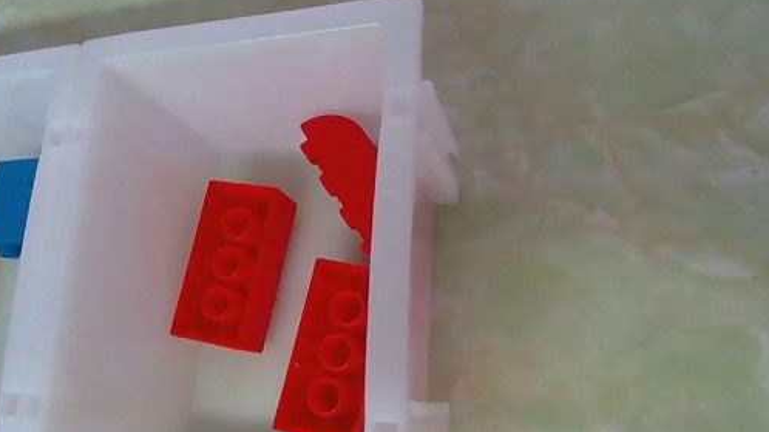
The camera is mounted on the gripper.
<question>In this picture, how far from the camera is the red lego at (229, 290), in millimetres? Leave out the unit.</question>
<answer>232</answer>
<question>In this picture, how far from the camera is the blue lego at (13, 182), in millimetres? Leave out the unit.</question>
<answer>263</answer>
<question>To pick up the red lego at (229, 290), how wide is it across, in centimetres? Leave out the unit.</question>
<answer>3.6</answer>
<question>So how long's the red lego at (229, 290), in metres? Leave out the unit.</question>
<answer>0.063</answer>
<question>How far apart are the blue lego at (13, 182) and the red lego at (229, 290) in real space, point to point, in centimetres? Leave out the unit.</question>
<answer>11.8</answer>
